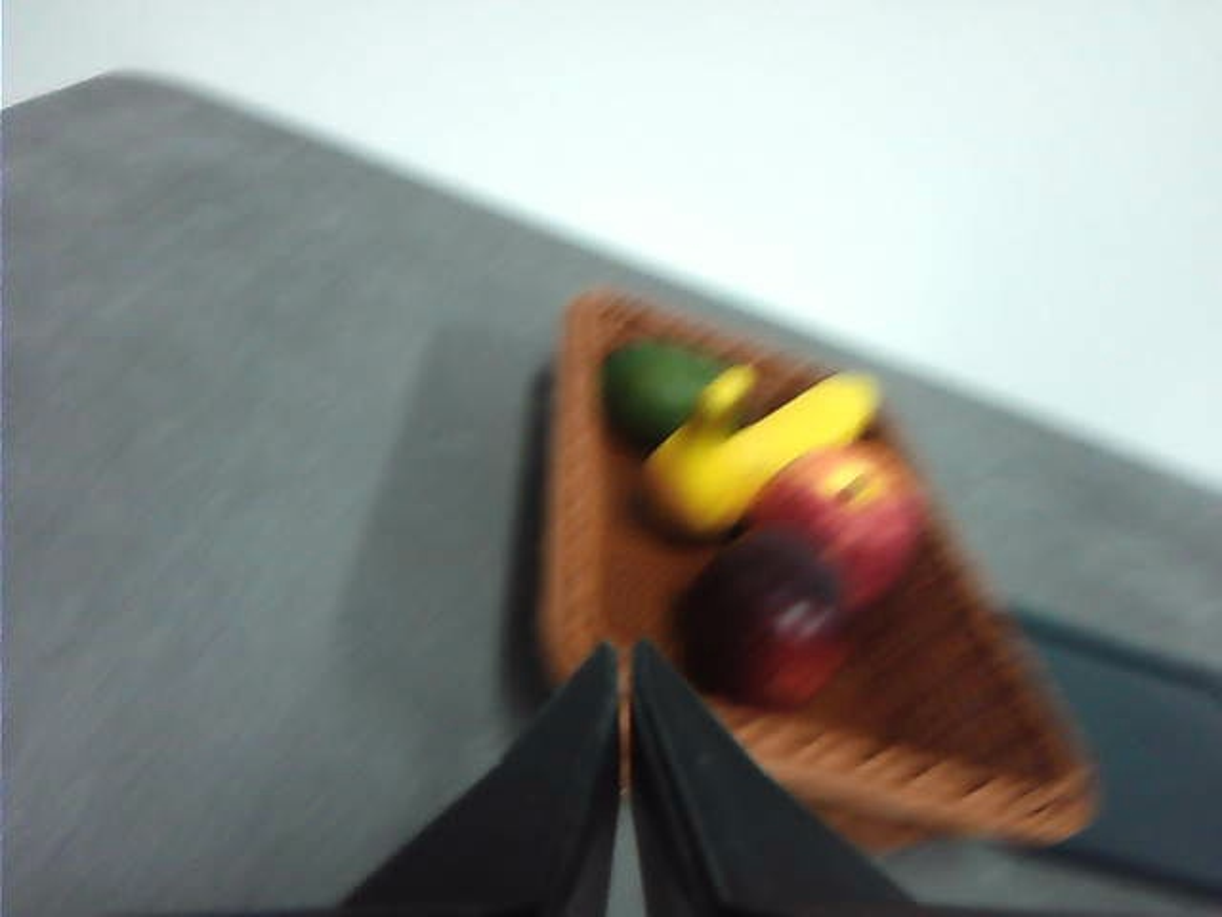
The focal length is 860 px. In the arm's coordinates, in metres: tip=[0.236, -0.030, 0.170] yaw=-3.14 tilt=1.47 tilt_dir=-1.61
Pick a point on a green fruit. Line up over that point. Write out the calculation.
Green fruit: pixel (659, 388)
Going straight down, the gripper lands: below the image
Gap right in the image: about 0.043 m
Gap up in the image: about 0.306 m
Image right, in the arm's axes = (cos(yaw), sin(yaw)) = (cos(-3.14), sin(-3.14)) = (-1.000, -0.002)
Image up, in the arm's axes = (-sin(yaw), cos(yaw)) = (0.002, -1.000)
Move = gap right * image right + gap up * image up = 0.043 * (-1.000, -0.002) + 0.306 * (0.002, -1.000) = (-0.042, -0.306) m
Target = tip + move = (0.236, -0.030) + (-0.042, -0.306) = (0.194, -0.336) m
Distance to move = sqrt((-0.042)^2 + (-0.306)^2) = 0.309 m
Lined up already (within 0.02 m)? 0.309 >= 0.02, so no
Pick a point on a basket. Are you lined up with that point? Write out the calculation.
Basket: pixel (955, 734)
Going straight down, the gripper lands: below the image
Gap right in the image: about 0.174 m
Gap up in the image: about 0.154 m
Image right, in the arm's axes = (cos(yaw), sin(yaw)) = (cos(-3.14), sin(-3.14)) = (-1.000, -0.002)
Image up, in the arm's axes = (-sin(yaw), cos(yaw)) = (0.002, -1.000)
Move = gap right * image right + gap up * image up = 0.174 * (-1.000, -0.002) + 0.154 * (0.002, -1.000) = (-0.174, -0.154) m
Target = tip + move = (0.236, -0.030) + (-0.174, -0.154) = (0.062, -0.184) m
Distance to move = sqrt((-0.174)^2 + (-0.154)^2) = 0.232 m
Lined up (within 0.02 m)? 0.232 >= 0.02, so no
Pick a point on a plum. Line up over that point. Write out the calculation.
Plum: pixel (774, 616)
Going straight down, the gripper lands: below the image
Gap right in the image: about 0.082 m
Gap up in the image: about 0.145 m
Image right, in the arm's axes = (cos(yaw), sin(yaw)) = (cos(-3.14), sin(-3.14)) = (-1.000, -0.002)
Image up, in the arm's axes = (-sin(yaw), cos(yaw)) = (0.002, -1.000)
Move = gap right * image right + gap up * image up = 0.082 * (-1.000, -0.002) + 0.145 * (0.002, -1.000) = (-0.082, -0.145) m
Target = tip + move = (0.236, -0.030) + (-0.082, -0.145) = (0.154, -0.175) m
Distance to move = sqrt((-0.082)^2 + (-0.145)^2) = 0.167 m
Lined up already (within 0.02 m)? 0.167 >= 0.02, so no
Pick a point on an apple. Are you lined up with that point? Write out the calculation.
Apple: pixel (850, 518)
Going straight down, the gripper lands: below the image
Gap right in the image: about 0.120 m
Gap up in the image: about 0.210 m
Image right, in the arm's axes = (cos(yaw), sin(yaw)) = (cos(-3.14), sin(-3.14)) = (-1.000, -0.002)
Image up, in the arm's axes = (-sin(yaw), cos(yaw)) = (0.002, -1.000)
Move = gap right * image right + gap up * image up = 0.120 * (-1.000, -0.002) + 0.210 * (0.002, -1.000) = (-0.120, -0.210) m
Target = tip + move = (0.236, -0.030) + (-0.120, -0.210) = (0.116, -0.240) m
Distance to move = sqrt((-0.120)^2 + (-0.210)^2) = 0.242 m
Lined up (within 0.02 m)? 0.242 >= 0.02, so no
